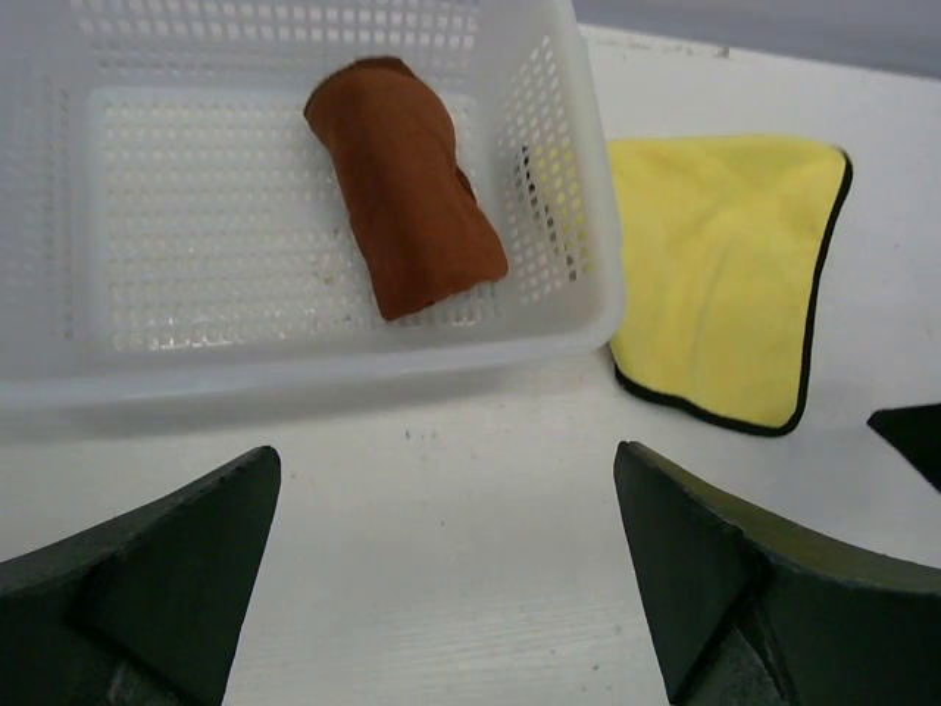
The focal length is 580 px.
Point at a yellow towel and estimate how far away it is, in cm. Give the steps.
Location: (727, 216)
Edges: (730, 137), (730, 427)
Span in pixels = 427 - 137 = 290 px
True span: about 24.3 cm
Depth = focal length * true span / span in pixels = 580 * 24.3 / 290 = 48.6 cm
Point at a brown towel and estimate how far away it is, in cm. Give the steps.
Location: (430, 246)
Edges: (355, 62), (447, 296)
Span in pixels = sqrt((447 - 355)^2 + (296 - 62)^2) = 251 px
True span: about 15.3 cm
Depth = focal length * true span / span in pixels = 580 * 15.3 / 251 = 35.4 cm
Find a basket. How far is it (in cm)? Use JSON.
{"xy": [181, 261], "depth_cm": 37.4}
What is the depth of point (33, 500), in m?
0.331
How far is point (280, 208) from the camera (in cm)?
39.6
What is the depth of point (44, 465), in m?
0.336
